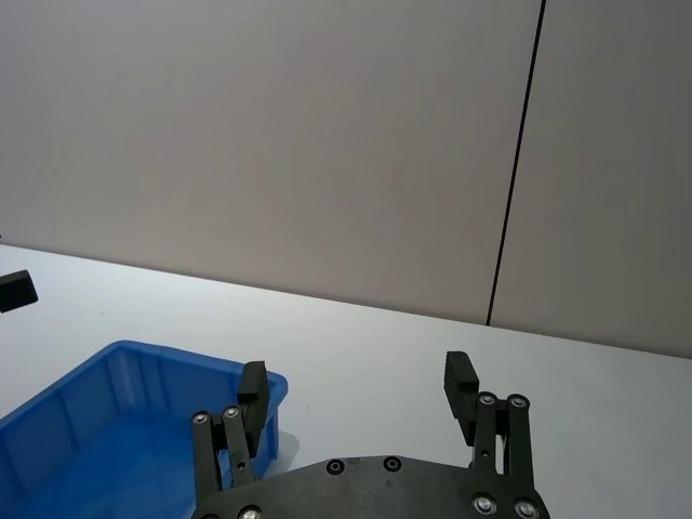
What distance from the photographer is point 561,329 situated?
21.52 inches

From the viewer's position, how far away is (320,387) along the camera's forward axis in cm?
45.2

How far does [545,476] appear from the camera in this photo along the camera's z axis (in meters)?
0.355

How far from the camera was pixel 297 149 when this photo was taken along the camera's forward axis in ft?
1.802

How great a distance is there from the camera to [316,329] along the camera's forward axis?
1.795ft

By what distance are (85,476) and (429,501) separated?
0.359 meters

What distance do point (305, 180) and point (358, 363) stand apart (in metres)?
0.247

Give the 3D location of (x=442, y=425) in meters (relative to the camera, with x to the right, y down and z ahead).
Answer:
(0.094, 0.159, 0.406)

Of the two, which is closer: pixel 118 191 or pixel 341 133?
pixel 341 133

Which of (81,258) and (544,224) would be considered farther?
(81,258)

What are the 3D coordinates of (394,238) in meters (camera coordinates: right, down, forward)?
(0.065, -0.029, 0.562)

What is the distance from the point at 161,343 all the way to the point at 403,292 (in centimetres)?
31.8

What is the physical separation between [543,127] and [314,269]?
0.342 m

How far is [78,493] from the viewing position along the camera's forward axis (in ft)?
1.072

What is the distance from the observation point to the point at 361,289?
608 mm

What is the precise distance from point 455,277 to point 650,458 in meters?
0.271

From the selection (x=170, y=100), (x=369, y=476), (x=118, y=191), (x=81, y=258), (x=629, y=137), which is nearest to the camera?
(x=369, y=476)

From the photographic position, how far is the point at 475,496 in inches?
3.69

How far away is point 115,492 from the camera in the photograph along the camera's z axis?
0.329 metres

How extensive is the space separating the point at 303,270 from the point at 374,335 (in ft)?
0.500

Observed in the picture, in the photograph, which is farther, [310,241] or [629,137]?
[310,241]

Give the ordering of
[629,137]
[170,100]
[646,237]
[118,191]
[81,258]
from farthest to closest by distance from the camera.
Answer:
[81,258] > [118,191] > [170,100] > [646,237] > [629,137]

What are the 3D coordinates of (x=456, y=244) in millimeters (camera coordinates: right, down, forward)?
(142, -19, 541)
